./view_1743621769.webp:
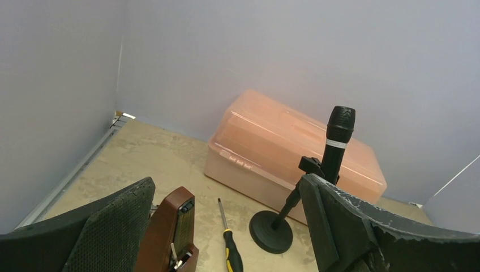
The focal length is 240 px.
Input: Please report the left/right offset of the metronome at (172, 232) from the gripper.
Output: left: 89 millimetres
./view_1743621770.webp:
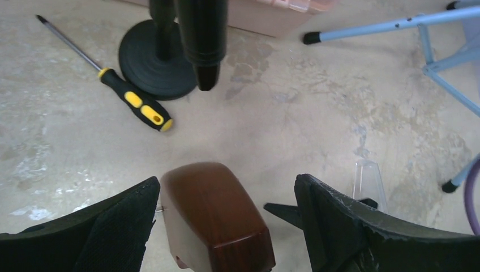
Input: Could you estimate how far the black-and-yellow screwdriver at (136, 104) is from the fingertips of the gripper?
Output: 195 millimetres
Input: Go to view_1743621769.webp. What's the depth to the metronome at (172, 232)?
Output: 331 millimetres
